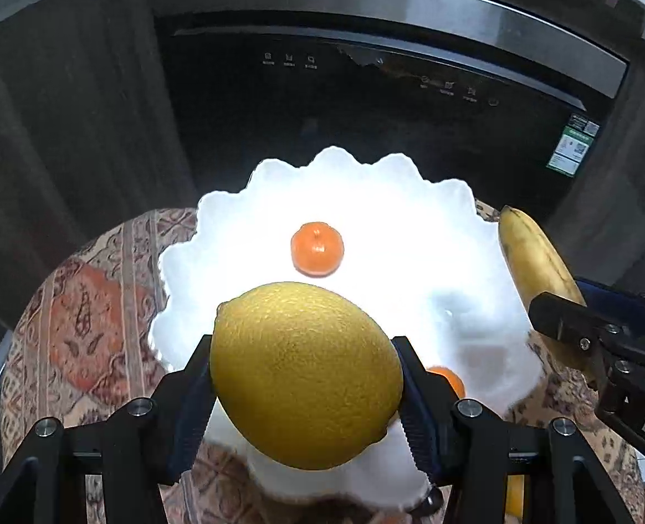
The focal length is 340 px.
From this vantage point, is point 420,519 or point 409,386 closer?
point 409,386

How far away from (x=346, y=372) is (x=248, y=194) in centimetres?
23.7

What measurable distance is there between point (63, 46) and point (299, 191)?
0.354 meters

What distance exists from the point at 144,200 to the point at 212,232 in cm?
35.9

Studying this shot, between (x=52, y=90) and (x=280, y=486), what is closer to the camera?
(x=280, y=486)

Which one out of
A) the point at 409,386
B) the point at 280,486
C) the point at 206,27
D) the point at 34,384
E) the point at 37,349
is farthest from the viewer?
the point at 206,27

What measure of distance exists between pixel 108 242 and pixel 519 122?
0.495m

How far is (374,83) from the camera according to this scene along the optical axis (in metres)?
0.361

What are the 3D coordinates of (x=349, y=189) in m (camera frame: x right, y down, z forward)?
(0.026, -0.068, 0.316)

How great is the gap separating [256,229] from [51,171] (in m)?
0.299

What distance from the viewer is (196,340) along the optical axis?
22.7 cm

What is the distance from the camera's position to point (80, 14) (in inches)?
10.18

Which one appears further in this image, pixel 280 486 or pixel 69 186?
pixel 69 186

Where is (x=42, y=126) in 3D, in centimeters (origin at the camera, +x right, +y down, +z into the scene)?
(-33.5, -16.4, 28.4)

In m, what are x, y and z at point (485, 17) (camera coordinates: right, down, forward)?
(0.170, -0.245, 0.251)

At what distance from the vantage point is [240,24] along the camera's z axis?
33.7cm

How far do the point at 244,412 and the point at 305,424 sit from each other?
1.7 centimetres

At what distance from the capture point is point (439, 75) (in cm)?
32.6

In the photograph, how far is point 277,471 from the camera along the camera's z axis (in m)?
0.168

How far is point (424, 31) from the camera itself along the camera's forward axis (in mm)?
293

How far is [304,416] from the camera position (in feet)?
0.252

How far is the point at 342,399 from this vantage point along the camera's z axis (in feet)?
0.257

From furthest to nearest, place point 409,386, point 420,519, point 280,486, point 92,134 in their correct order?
point 92,134
point 420,519
point 280,486
point 409,386
